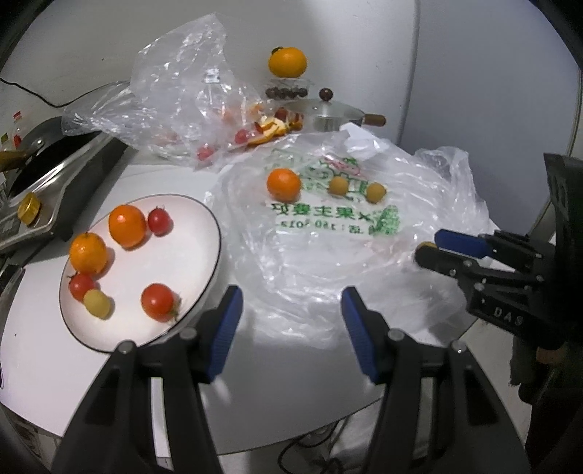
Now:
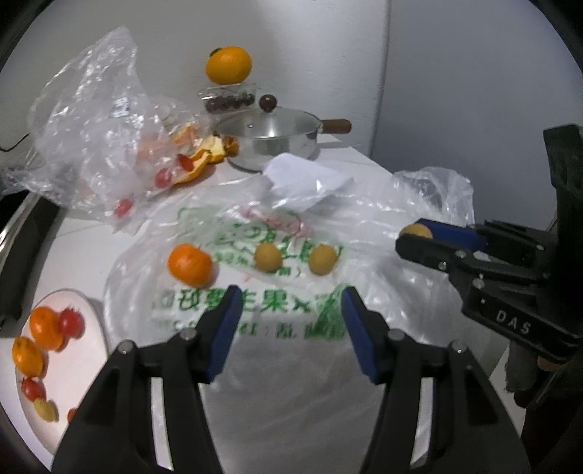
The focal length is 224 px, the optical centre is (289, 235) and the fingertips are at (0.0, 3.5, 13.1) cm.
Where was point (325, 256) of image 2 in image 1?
[378, 188]
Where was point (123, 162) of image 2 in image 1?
[213, 117]
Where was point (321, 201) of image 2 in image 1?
[374, 155]
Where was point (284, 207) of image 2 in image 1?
[350, 154]
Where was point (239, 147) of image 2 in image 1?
[303, 123]
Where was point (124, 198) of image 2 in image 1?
[209, 145]
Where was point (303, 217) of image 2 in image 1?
[362, 165]
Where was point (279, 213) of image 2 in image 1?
[346, 159]
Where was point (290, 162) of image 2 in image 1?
[355, 128]
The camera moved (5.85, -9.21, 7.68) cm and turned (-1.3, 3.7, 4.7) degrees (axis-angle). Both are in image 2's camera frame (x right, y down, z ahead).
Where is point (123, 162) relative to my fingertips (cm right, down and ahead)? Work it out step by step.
In image 1: (213, 117)
Lens distortion: too large to triangulate
Depth by eye ≈ 22.1 cm
Right of the camera ≈ -21.8 cm
Down from the camera ≈ -9.5 cm
Offset = (right, down, depth) - fingertips = (-21.8, -9.5, 22.1) - (0.0, 3.5, 13.1) = (-21.8, -13.0, 9.0) cm
Would closing now pinch that exact spot? no
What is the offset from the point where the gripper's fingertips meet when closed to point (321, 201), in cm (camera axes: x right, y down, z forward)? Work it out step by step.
In image 1: (374, 155)
Lens distortion: too large to triangulate
Depth by eye ≈ 20.4 cm
Right of the camera = (x - centre x) × depth / focal length = (321 - 289) × 20.4 / 224 = 2.9 cm
Down from the camera = (y - centre y) × depth / focal length = (201 - 235) × 20.4 / 224 = -3.1 cm
Offset = (right, down, depth) - fingertips = (2.9, -3.1, 20.4) - (0.0, 3.5, 13.1) = (2.9, -6.6, 7.3) cm
Would closing now pinch that exact spot? no
